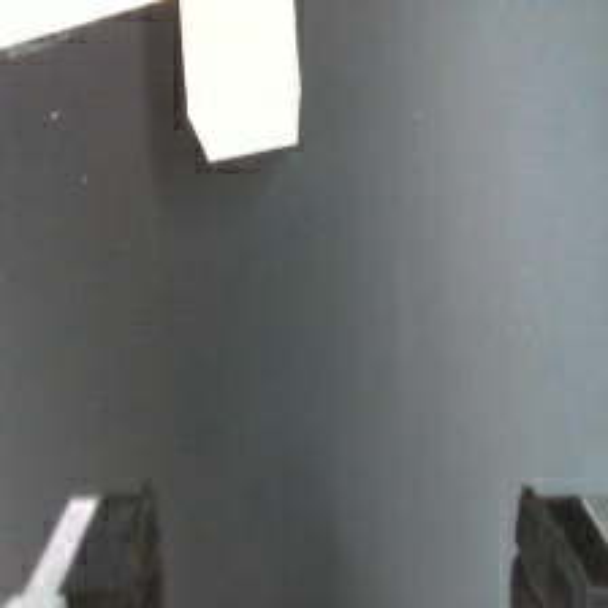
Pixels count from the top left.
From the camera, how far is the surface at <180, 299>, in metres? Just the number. 0.144
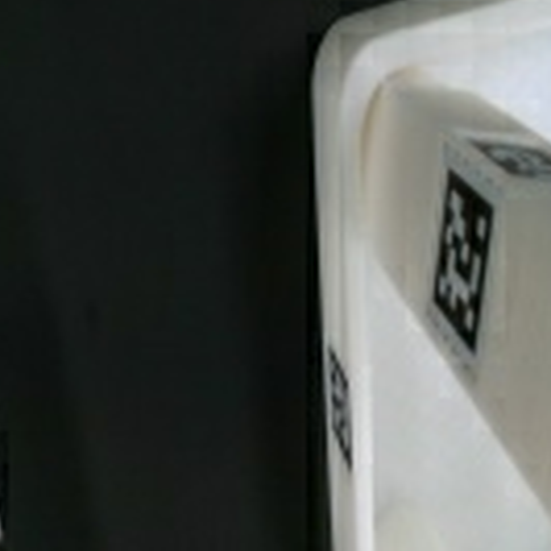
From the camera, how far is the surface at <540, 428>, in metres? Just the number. 0.143
